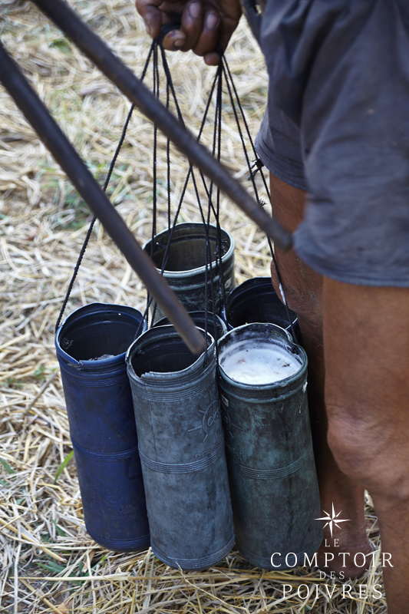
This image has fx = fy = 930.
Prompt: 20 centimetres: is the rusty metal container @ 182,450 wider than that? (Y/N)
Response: N

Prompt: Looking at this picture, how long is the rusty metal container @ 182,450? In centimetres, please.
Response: I make the rusty metal container @ 182,450 about 27.1 centimetres.

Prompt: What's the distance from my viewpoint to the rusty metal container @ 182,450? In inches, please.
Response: Roughly 39.7 inches.

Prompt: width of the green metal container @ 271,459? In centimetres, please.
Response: Just about 9.7 centimetres.

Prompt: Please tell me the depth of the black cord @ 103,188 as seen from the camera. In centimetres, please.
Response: It's 106.4 centimetres away.

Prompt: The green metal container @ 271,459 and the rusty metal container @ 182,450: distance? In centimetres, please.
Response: Estimated: 10.3 centimetres.

